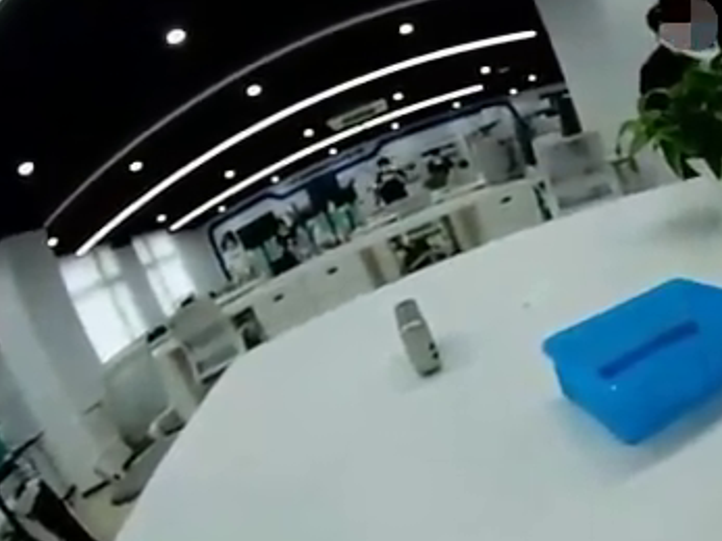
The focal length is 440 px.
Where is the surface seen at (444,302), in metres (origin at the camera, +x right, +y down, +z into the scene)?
(0.147, 0.057, 0.765)

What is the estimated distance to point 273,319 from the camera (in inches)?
109.35

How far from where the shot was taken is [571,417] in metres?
0.306

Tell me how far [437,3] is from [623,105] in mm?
1833

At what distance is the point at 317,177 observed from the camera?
500.1 cm

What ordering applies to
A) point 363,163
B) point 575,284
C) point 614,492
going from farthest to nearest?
1. point 363,163
2. point 575,284
3. point 614,492

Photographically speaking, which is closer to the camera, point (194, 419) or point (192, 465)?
point (192, 465)

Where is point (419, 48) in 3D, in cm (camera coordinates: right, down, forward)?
(41.8, -226.3, 405.8)

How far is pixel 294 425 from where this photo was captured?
1.806ft

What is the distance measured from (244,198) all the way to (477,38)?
120.79 inches

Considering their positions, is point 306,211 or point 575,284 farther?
point 306,211

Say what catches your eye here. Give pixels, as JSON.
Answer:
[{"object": "blue container", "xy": [658, 356]}]

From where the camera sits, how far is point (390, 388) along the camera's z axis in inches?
20.52

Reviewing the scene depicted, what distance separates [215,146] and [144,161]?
2.573 ft

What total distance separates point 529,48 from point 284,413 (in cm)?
506.5

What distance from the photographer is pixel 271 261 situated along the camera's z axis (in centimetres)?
512.1

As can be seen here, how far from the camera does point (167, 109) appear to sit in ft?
11.143

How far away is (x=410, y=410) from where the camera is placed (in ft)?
1.456
